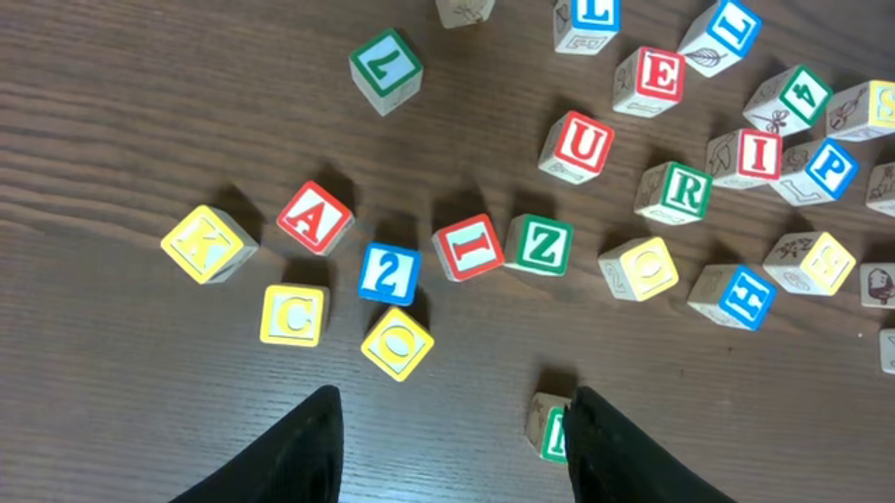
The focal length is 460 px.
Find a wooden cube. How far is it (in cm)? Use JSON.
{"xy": [638, 270], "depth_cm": 26.3}
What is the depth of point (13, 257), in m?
0.245
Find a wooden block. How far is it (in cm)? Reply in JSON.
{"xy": [808, 263], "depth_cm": 27.9}
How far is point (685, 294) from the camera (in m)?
0.300
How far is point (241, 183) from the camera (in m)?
0.263
